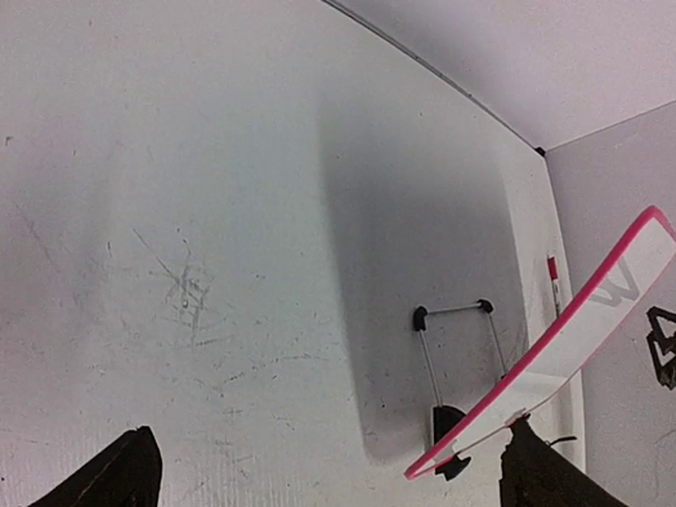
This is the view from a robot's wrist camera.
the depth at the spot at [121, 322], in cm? 24.2
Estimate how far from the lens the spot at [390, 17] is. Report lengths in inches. 21.3
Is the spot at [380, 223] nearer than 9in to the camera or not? No
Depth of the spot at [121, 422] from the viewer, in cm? 22.6
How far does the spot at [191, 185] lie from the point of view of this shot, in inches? 11.7
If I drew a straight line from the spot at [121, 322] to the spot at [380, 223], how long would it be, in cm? 26.3
